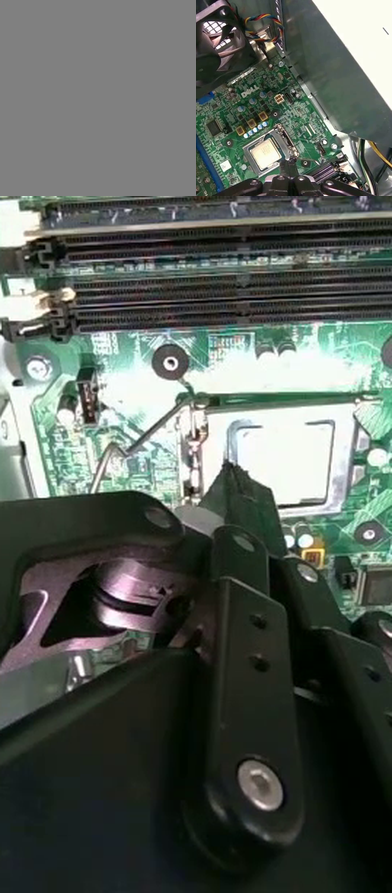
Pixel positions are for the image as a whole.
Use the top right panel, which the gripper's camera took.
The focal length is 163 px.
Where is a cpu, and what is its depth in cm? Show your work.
Location: (266, 154)
Opposite edges: (258, 142), (271, 164)
Size in pixels = √((271 - 258)² + (164 - 142)²) = 26 px
Physical size ≈ 3.3 cm
Depth = focal length · physical size / size in pixels = 163 · 3.3 / 26 = 20.7 cm
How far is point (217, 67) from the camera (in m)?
0.144
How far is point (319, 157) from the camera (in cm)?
21.2
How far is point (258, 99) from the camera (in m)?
0.226
